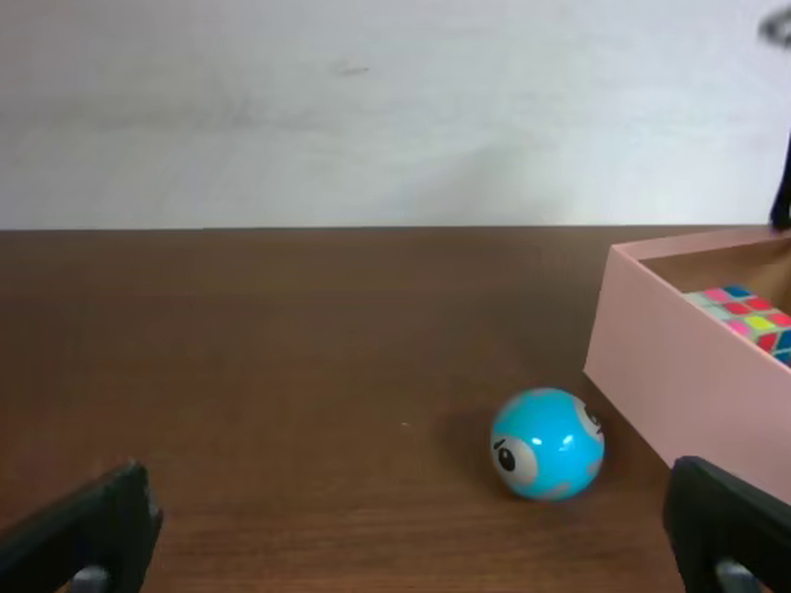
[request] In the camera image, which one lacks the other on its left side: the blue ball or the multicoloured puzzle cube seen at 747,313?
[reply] The blue ball
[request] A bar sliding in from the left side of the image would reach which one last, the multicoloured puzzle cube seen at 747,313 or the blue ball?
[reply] The multicoloured puzzle cube
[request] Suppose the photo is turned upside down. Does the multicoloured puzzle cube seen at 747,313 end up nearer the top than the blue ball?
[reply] No
